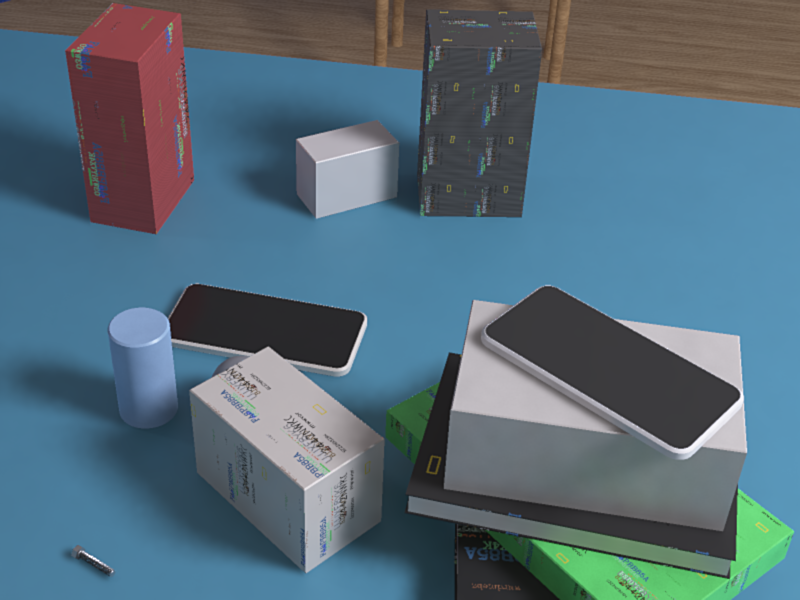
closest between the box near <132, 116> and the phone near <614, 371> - The phone.
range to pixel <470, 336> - 30.1in.
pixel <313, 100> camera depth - 49.5in.
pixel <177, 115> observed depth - 42.0in.
